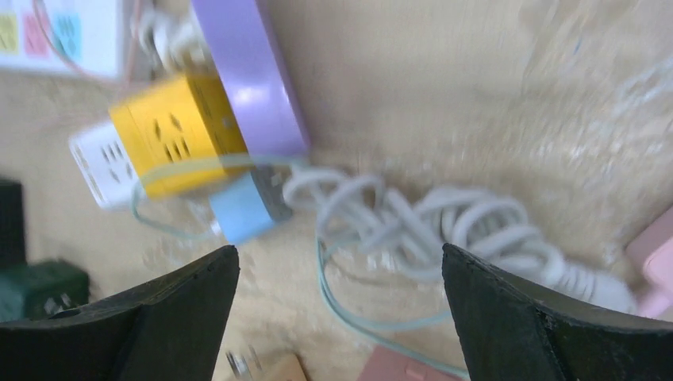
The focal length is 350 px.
Taking the point where the gripper's fingers meet when closed as the origin, give the x, y, z location of the purple socket in inches along the camera axes, x right, y down, z forward.
=> -2.1, -4.4, 0.9
position of the white power strip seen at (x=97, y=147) wrt camera, x right, y down, z forward, units inches?
=> -6.3, -1.2, 8.8
